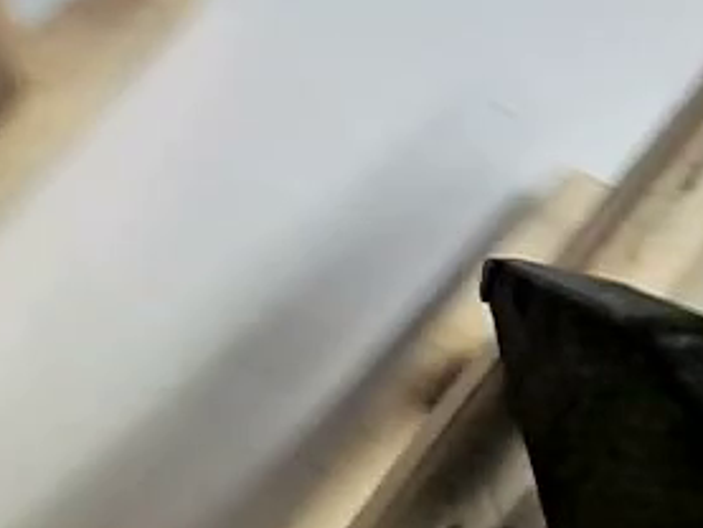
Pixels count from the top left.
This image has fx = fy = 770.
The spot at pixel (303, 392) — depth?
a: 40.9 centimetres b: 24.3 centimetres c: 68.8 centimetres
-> b
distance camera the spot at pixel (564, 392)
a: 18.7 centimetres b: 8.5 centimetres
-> b
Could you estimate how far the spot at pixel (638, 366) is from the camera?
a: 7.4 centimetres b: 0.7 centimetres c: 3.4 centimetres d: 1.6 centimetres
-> a
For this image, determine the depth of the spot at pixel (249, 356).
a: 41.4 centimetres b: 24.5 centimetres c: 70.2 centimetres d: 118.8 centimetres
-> b
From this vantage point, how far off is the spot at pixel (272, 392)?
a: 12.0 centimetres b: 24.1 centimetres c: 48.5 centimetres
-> b
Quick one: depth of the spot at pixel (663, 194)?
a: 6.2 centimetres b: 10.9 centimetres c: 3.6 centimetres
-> b
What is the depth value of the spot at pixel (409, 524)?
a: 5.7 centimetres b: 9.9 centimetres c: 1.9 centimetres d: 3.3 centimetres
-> b
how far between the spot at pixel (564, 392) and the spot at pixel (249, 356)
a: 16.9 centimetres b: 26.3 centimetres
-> a
